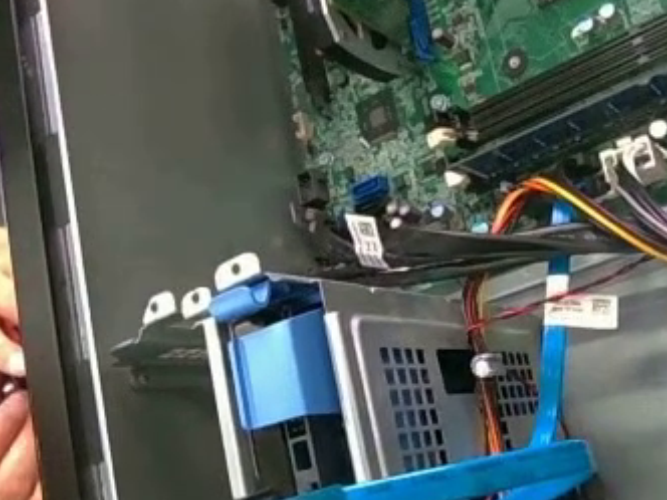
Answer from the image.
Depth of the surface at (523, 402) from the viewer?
Along the camera's viewing axis, the surface at (523, 402) is 29.0 cm out.

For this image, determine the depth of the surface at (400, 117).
From the viewpoint of this photo, the surface at (400, 117) is 38.2 cm away.

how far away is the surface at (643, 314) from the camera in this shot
The picture puts the surface at (643, 314) at a depth of 31.5 cm.

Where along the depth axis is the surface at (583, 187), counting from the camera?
The surface at (583, 187) lies at roughly 30.1 cm from the camera.

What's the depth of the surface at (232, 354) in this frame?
From where the picture was taken, the surface at (232, 354) is about 22.8 cm away.

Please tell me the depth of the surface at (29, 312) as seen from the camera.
Along the camera's viewing axis, the surface at (29, 312) is 26.6 cm out.

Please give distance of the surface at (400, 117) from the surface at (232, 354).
As the crow flies, the surface at (400, 117) to the surface at (232, 354) is 18.9 cm.

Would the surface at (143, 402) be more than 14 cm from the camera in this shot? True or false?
true

